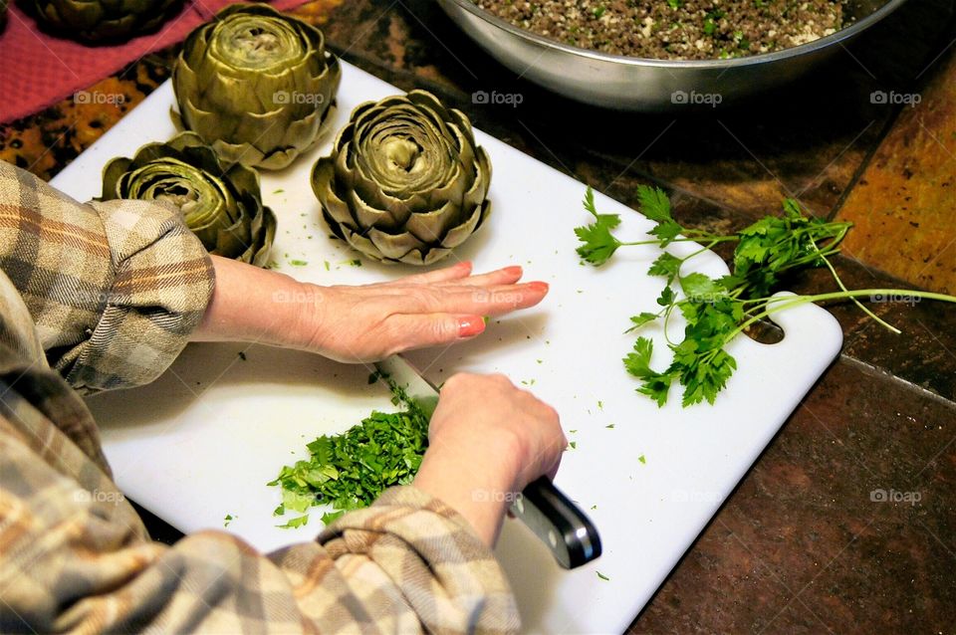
In camera coordinates, the chef's knife has a depth of 1.011 m.
From the viewpoint of this photo, pixel column 54, row 222 is 1.048 m away.
Weighing pixel column 660, row 18 against pixel column 126, row 311 for camera distance, the nearer is pixel column 126, row 311.
The distance from the camera to the green artichoke at column 403, row 180 is 1.201 m.
Measured from the camera, pixel column 915, row 463 is 1.176 m away.
The distance of pixel column 915, row 463 from the chef's knife at column 533, row 499 is about 0.340 m.
